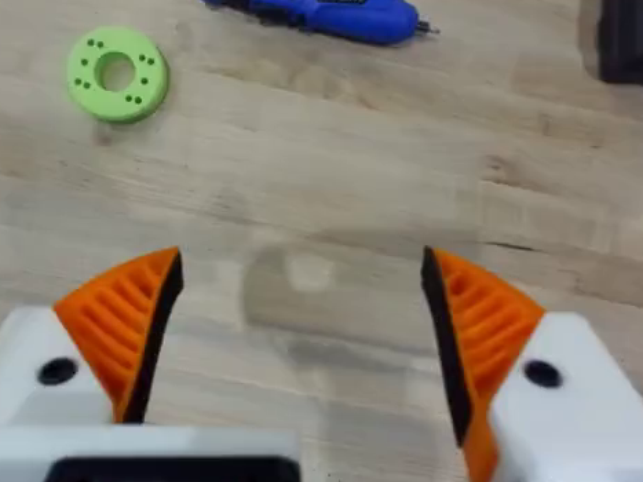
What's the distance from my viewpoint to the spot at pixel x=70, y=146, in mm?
~466 mm
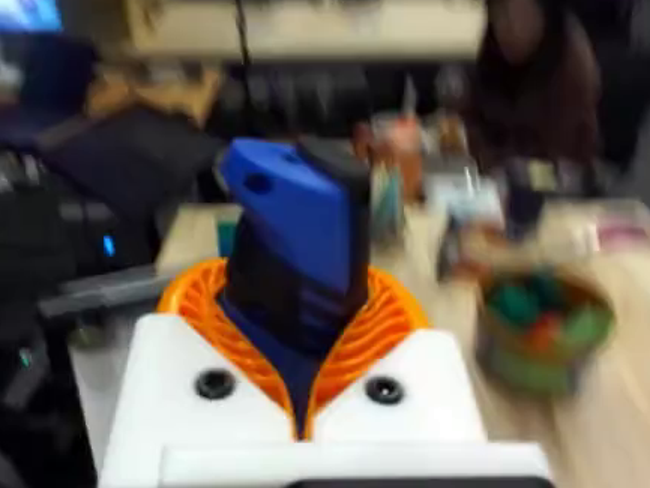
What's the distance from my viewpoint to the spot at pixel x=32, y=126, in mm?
~1600 mm
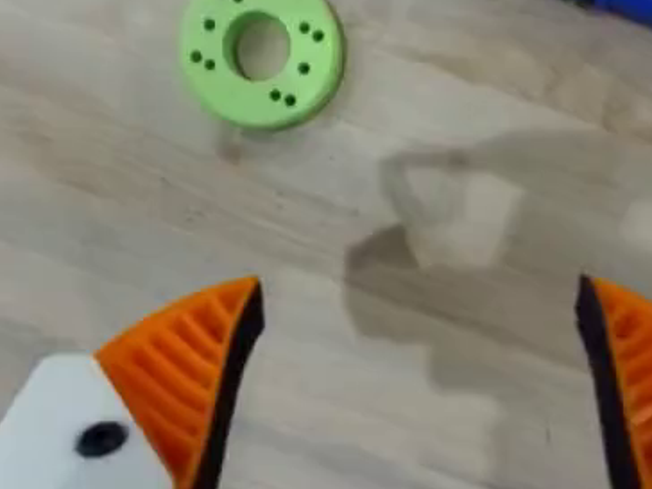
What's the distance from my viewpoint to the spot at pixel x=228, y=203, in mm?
~402 mm
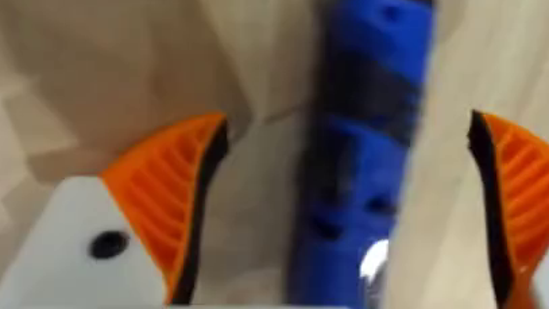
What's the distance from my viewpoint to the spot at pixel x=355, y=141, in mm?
~189 mm
